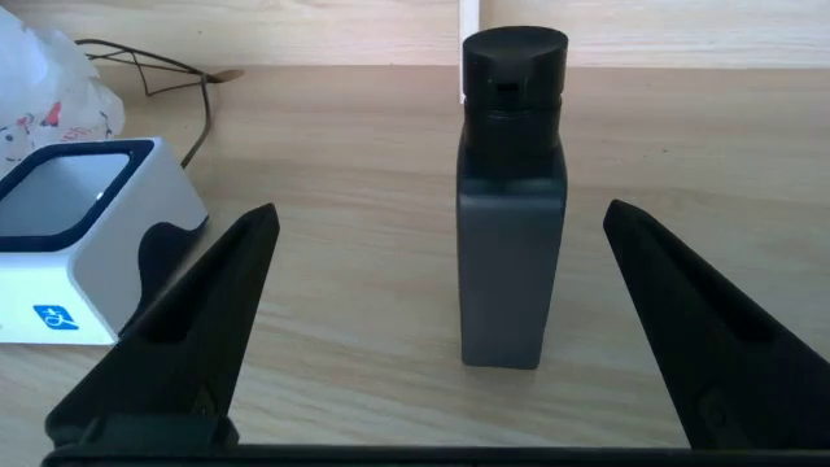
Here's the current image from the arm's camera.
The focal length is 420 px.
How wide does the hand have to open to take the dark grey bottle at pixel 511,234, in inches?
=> About 1.3 in, judging by the image.
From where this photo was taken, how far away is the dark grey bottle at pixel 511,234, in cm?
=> It's 13.6 cm away.
